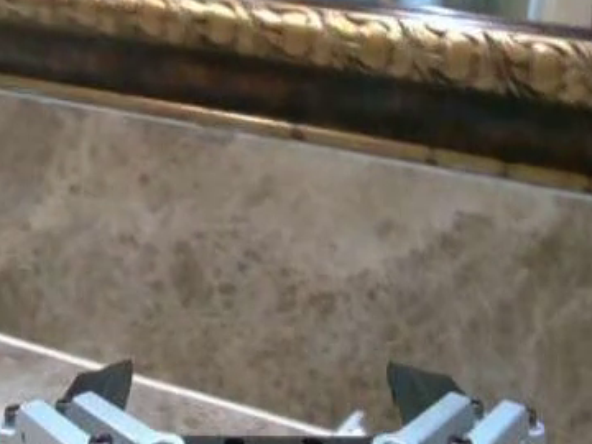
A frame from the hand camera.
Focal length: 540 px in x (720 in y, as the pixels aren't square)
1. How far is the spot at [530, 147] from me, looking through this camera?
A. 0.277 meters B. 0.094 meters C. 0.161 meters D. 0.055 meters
A
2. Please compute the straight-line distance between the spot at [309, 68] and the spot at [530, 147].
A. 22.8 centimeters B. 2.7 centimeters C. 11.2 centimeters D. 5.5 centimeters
C
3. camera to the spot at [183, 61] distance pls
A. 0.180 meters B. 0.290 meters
B
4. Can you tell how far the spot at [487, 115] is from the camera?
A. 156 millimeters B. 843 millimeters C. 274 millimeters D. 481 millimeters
C
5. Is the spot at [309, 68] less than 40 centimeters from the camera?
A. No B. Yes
B
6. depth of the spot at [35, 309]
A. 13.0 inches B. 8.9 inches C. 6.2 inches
A
